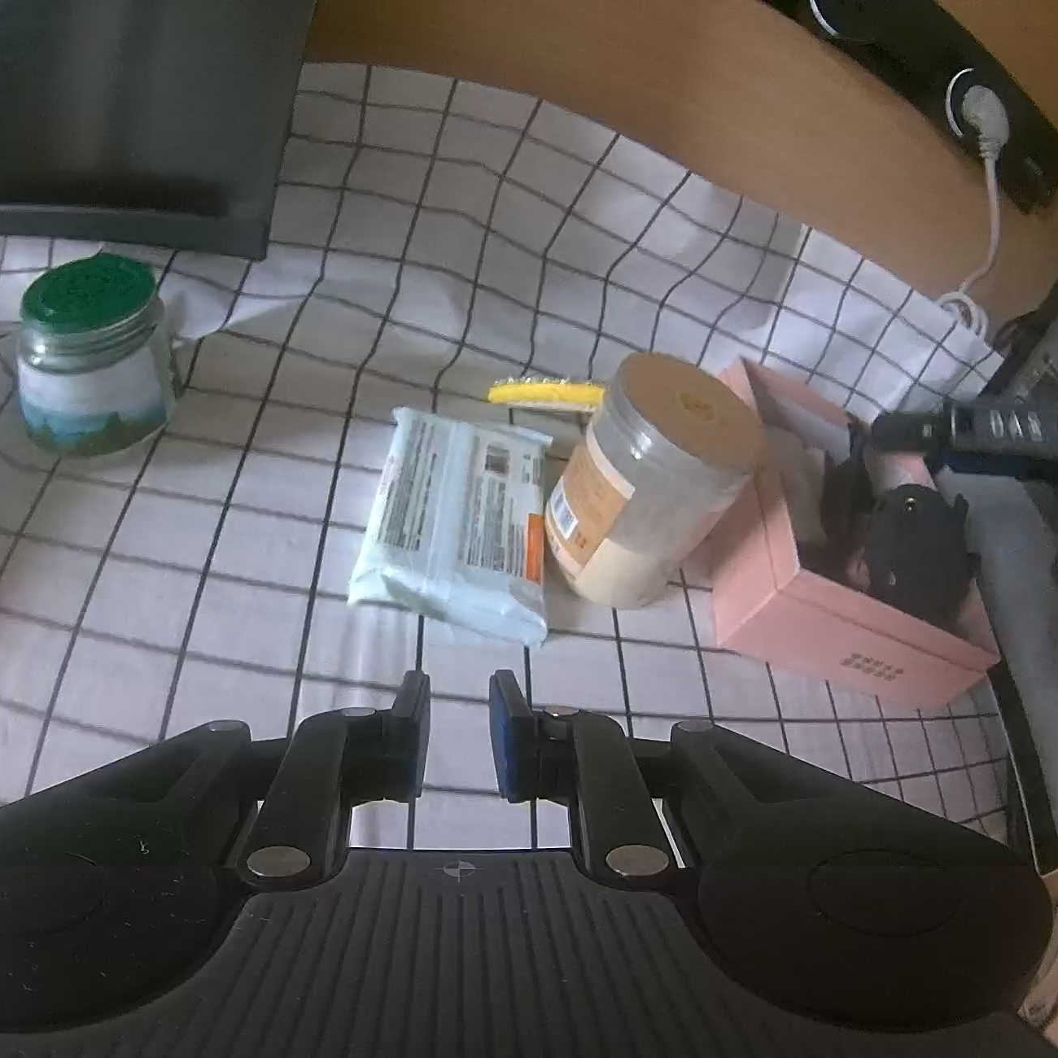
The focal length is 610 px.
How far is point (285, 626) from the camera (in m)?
0.239
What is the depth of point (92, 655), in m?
0.206
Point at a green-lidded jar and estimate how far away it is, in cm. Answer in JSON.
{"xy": [95, 365], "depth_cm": 21.5}
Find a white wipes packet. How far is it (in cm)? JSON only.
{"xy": [452, 545], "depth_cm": 26.6}
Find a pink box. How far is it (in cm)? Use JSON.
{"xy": [773, 611], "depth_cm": 26.3}
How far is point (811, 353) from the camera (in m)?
0.396
